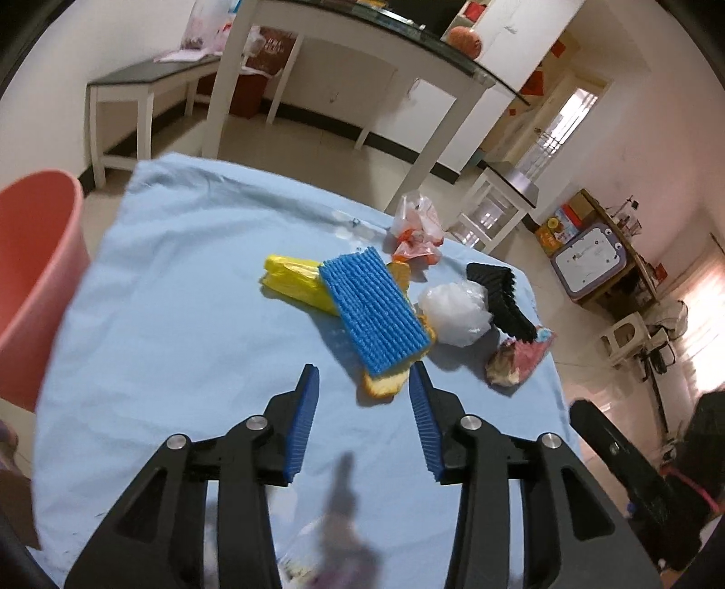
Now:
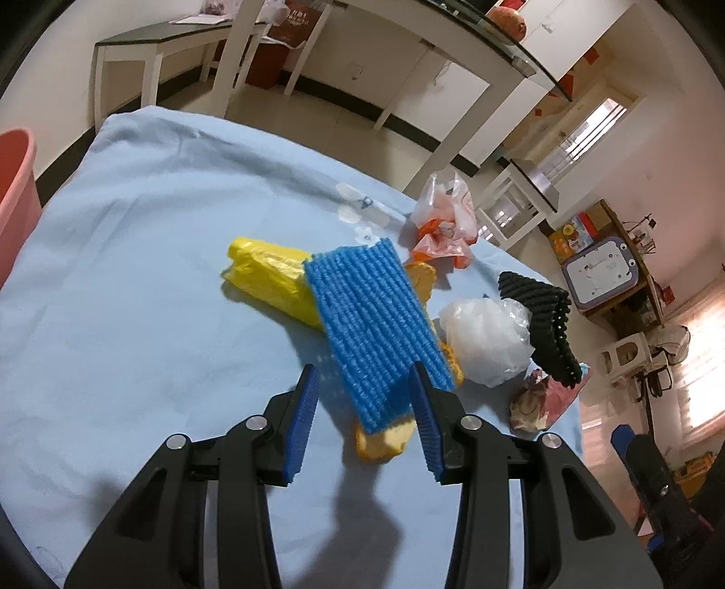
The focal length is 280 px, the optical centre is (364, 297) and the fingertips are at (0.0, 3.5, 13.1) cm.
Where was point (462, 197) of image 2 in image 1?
[427, 210]
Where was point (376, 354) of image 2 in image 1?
[372, 322]
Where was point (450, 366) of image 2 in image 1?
[425, 329]
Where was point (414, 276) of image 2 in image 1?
[394, 271]
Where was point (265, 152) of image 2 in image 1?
[276, 190]
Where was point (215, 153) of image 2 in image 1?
[237, 193]
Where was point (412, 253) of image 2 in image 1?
[393, 256]
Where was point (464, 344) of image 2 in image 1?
[436, 315]
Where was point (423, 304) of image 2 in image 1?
[403, 290]
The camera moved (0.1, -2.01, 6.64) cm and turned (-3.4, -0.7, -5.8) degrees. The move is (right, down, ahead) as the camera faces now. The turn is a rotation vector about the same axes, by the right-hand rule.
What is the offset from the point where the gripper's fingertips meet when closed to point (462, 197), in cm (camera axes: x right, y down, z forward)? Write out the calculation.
Match in image 1: (427, 210)
Lens distortion: too large to triangulate
Depth ≈ 19.3 cm
Right of the camera ≈ 7.5 cm
Down from the camera ≈ -7.6 cm
Offset = (right, down, depth) − fingertips = (7.5, -7.6, 19.3) − (0.0, 3.5, 13.1) = (7.5, -11.1, 6.2) cm
Would the fingertips close on that exact spot? no
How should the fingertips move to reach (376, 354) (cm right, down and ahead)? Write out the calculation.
Match in image 1: (372, 322)
Lens distortion: small
Corrected for the turn = (372, 322) rotated by (3.4, 0.7, 5.8) degrees = (374, 306)
Parallax in y = 306 − 354 = -48 px
Pixels from centre = 306 − 297 = 9 px
Depth = (focal length × move down − pixels from centre × move ahead) / parallax = (280 × (-2.01) − 9 × 6.64) / (-48) = (-562.8 − 59.76) / (-48) = -622.56 / (-48) = 13.0 cm
Right of the camera = (x − centre x) × depth / focal length = (376 − 364) × 13.0 / 280 = 0.6 cm
Down from the camera = (y − centre y) × depth / focal length = (354 − 297) × 13.0 / 280 = 2.6 cm
Offset = (right, down, depth) − fingertips = (0.6, 2.6, 13.0) − (0.0, 3.5, 13.1) = (0.6, -0.9, -0.1) cm
Would the fingertips close on that exact spot? yes
